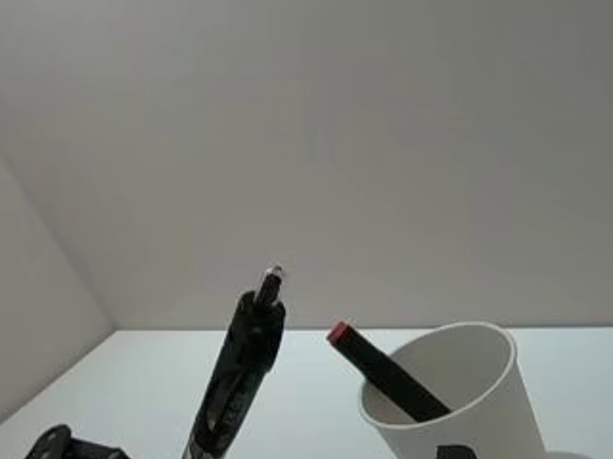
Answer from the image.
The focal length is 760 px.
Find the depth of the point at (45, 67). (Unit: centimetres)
82.3 centimetres

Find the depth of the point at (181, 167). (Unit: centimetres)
77.2 centimetres

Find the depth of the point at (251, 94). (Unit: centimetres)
65.5 centimetres

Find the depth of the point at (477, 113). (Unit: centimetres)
53.4 centimetres

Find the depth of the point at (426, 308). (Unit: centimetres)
67.4 centimetres

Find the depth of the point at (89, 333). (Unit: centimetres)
105.0 centimetres

